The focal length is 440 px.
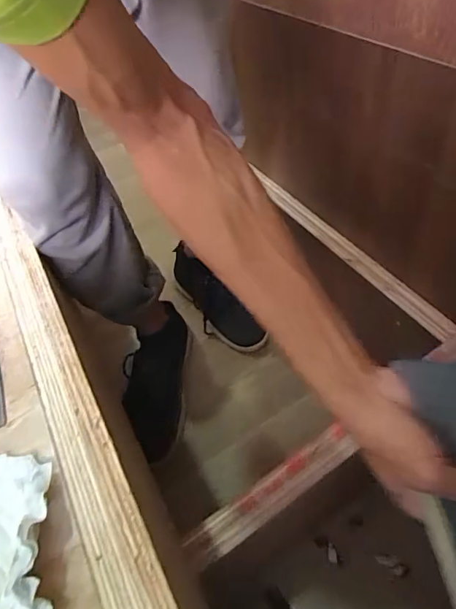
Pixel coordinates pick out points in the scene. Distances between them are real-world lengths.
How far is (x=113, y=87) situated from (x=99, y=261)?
307 mm

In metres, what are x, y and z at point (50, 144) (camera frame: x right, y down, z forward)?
(-0.165, -0.150, 0.394)

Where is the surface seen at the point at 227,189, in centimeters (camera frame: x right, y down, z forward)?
(0.0, -8.9, 32.2)

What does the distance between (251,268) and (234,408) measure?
492 millimetres

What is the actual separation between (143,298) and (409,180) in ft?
1.298

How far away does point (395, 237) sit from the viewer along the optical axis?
1.973 ft

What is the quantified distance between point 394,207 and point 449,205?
86 millimetres

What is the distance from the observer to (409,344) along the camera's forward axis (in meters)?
0.623

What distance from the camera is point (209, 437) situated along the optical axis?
0.770m

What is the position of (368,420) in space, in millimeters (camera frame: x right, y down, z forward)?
(100, 79, 324)

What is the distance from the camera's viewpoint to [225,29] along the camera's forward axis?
0.467 meters

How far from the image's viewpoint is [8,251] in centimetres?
46.7

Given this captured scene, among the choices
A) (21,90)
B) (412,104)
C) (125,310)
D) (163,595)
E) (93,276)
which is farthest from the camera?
(125,310)

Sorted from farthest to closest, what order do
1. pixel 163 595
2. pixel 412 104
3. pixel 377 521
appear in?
pixel 377 521 > pixel 412 104 > pixel 163 595

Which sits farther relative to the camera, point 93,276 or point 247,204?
point 93,276

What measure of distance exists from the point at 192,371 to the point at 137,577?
22.00 inches

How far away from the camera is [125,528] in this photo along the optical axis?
29.1 cm

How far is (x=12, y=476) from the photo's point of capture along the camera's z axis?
461 mm

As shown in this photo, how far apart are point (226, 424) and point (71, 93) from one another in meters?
0.612

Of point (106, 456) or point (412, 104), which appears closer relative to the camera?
point (106, 456)

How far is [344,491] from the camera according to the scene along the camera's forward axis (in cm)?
75.0

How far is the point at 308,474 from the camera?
1.654 ft

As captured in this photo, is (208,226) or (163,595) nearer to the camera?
(163,595)
